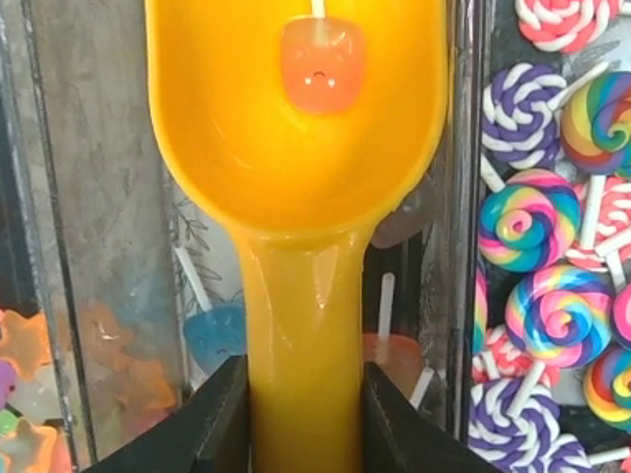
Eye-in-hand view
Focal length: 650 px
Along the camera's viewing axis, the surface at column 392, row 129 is 13 centimeters out.
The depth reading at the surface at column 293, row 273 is 12 centimeters.
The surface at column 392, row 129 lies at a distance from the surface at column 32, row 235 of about 12 centimeters.
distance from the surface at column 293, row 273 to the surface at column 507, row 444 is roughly 10 centimeters
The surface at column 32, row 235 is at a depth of 20 centimeters.
